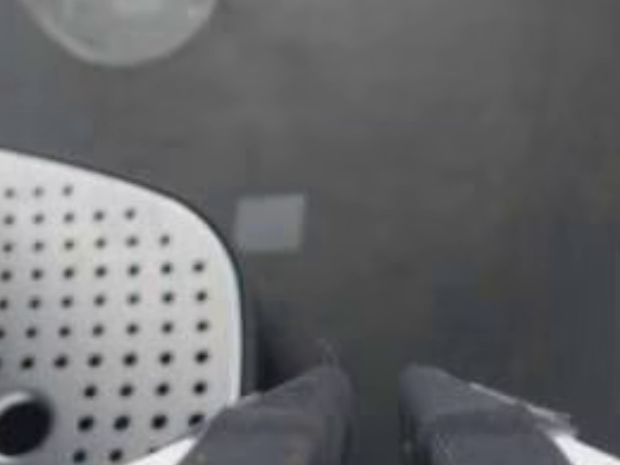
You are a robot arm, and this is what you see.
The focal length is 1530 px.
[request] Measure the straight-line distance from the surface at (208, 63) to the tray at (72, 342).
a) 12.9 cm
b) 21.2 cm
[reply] a) 12.9 cm
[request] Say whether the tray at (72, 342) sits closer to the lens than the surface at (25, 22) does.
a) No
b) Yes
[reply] b) Yes
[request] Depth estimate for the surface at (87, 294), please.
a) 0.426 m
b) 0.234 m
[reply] a) 0.426 m
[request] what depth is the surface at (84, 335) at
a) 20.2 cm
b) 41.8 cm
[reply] b) 41.8 cm
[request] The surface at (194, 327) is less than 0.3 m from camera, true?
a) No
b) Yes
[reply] a) No
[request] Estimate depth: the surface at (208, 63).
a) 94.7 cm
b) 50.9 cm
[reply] b) 50.9 cm
